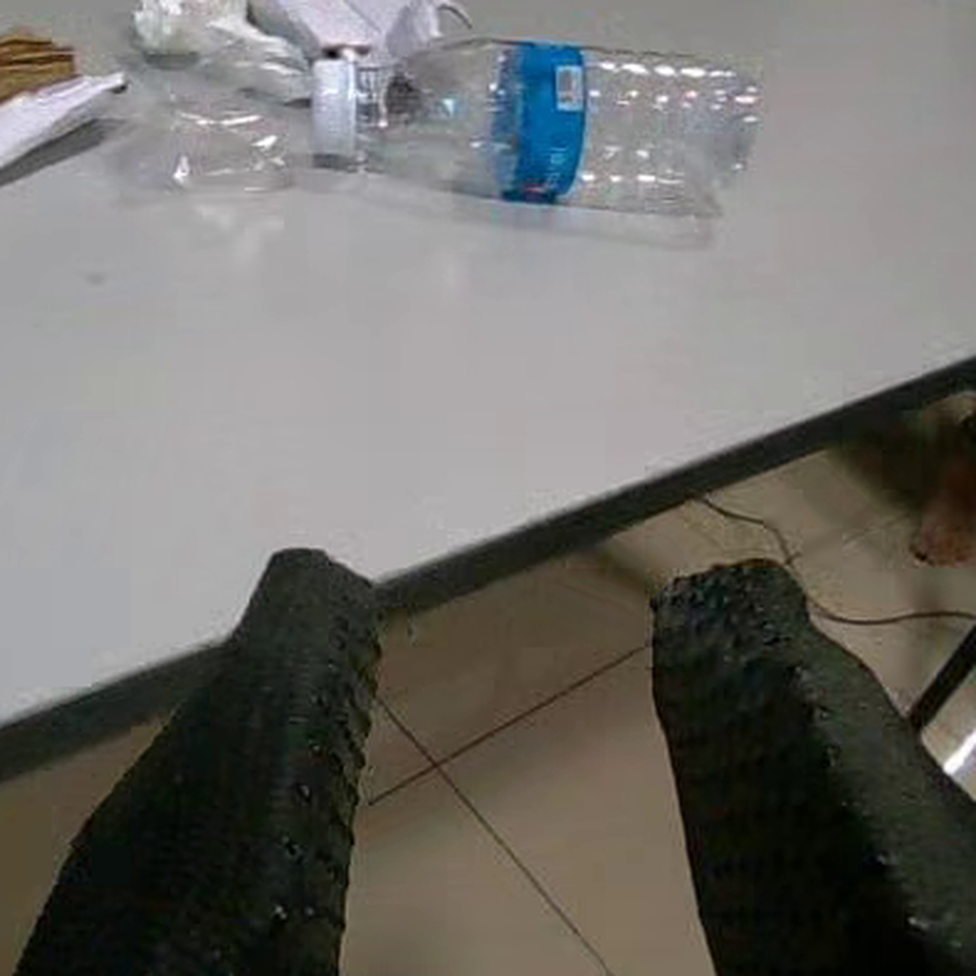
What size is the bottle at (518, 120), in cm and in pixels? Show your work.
Actual size: about 15.2 cm
Opposite edges: (312, 103), (750, 141)
Size in pixels = sqrt((750 - 312)^2 + (141 - 103)^2) = 440 px
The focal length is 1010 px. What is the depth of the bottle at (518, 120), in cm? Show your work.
Distance from the camera = focal length * actual size / size in pixels = 1010 * 15.2 / 440 = 34.9 cm
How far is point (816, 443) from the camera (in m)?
0.296
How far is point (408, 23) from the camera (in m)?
0.372
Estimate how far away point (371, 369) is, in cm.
26.5
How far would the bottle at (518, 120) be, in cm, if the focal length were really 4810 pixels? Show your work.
Distance from the camera = focal length * actual size / size in pixels = 4810 * 15.2 / 440 = 166.2 cm
